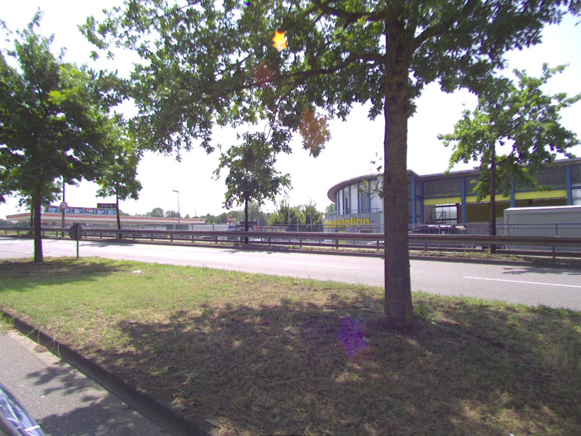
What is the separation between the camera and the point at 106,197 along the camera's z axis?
90.6 feet

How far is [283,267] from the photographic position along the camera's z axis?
1164 cm

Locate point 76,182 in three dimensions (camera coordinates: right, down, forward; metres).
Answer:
(-7.36, -1.18, 12.44)

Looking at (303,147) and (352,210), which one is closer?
(303,147)

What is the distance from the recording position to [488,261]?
11.8 meters

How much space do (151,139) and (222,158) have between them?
50.4ft

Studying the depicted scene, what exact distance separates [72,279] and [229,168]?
12.9 meters

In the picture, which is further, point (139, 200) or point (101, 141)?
point (139, 200)

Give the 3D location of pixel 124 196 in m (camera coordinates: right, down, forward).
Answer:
(-12.03, -1.54, 26.11)

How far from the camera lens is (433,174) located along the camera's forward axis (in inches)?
1092

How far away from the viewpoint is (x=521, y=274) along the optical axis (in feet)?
30.3

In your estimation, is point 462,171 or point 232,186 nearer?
point 232,186

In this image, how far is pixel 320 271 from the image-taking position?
1056 cm

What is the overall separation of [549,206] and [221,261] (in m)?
13.5

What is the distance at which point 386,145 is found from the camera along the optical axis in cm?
438

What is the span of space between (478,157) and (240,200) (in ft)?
40.4

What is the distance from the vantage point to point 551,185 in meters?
12.7

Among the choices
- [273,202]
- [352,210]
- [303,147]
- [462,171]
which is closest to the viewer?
[303,147]

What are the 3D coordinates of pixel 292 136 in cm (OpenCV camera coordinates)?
(2, -131, 598)

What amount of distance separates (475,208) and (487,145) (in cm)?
2466

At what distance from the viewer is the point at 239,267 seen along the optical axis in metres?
11.6

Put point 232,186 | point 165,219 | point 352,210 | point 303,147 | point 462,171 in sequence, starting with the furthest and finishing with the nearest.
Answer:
point 165,219 > point 352,210 > point 462,171 > point 232,186 > point 303,147

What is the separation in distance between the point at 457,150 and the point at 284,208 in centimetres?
3235
